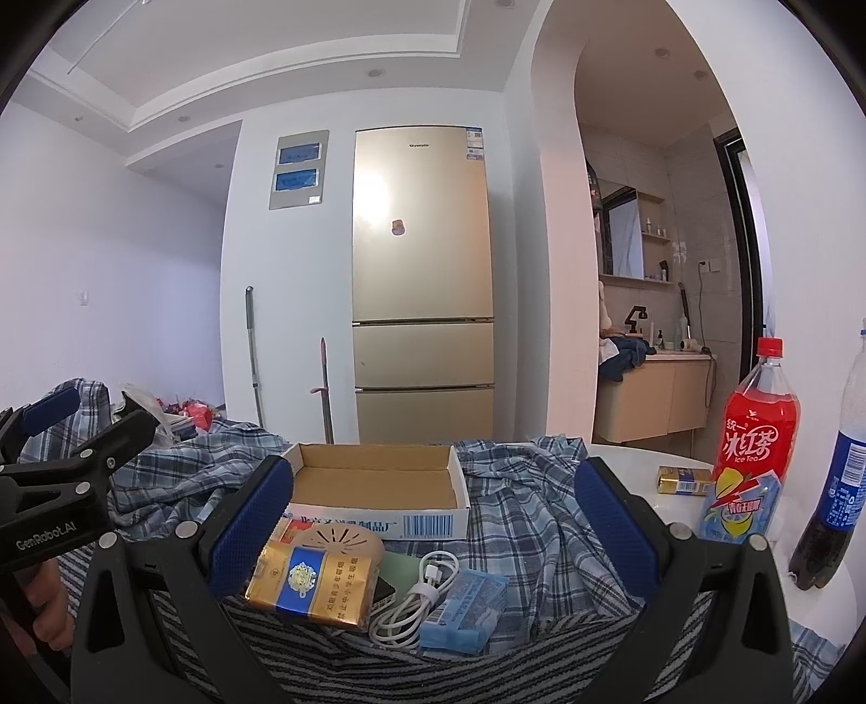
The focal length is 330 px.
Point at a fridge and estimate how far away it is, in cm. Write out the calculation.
Position in the image: (422, 277)
Edge pixels: (353, 284), (491, 284)
Apparent size = 491 - 353 = 138 px
Real size ≈ 51.4 cm
Distance from the camera = focal length * real size / apparent size = 330 * 51.4 / 138 = 122.9 cm
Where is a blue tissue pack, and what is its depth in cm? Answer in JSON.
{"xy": [461, 624], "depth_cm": 16.8}
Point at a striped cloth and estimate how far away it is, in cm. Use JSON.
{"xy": [557, 551], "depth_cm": 25.3}
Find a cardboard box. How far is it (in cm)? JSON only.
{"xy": [404, 492], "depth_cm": 41.3}
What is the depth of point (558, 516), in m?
0.316
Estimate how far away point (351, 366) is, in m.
1.727
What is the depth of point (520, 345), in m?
1.696
